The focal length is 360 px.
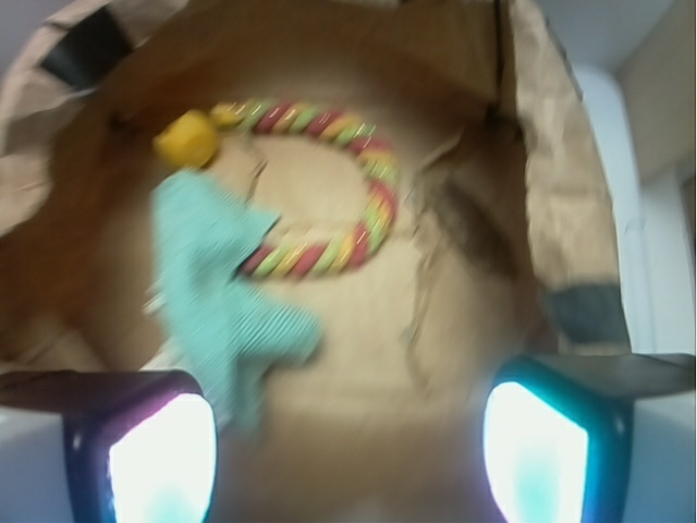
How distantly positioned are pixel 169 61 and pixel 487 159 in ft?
0.615

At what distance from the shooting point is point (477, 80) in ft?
0.582

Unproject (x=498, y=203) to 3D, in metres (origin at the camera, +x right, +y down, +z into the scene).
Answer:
(0.094, -0.036, 0.200)

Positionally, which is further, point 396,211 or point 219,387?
point 396,211

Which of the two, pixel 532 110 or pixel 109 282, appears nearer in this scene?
pixel 532 110

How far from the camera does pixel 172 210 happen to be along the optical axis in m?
0.180

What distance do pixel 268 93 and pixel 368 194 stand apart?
0.290 ft

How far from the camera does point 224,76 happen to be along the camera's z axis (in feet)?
0.686

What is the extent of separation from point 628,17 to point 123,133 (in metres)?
0.296

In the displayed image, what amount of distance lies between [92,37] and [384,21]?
13.4 cm

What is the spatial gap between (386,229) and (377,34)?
0.337 feet

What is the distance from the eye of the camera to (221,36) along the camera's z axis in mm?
185

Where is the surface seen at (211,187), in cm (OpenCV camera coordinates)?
(-6.7, -4.4, 20.0)

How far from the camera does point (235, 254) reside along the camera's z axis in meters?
0.182

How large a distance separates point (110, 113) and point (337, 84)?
0.438ft

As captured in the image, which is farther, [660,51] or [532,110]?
[660,51]

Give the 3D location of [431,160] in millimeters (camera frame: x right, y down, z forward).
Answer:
(58, -61, 205)

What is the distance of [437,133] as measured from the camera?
21.4 centimetres

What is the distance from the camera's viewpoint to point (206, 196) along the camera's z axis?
0.625ft

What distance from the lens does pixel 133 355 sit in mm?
199

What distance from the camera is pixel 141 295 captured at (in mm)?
205
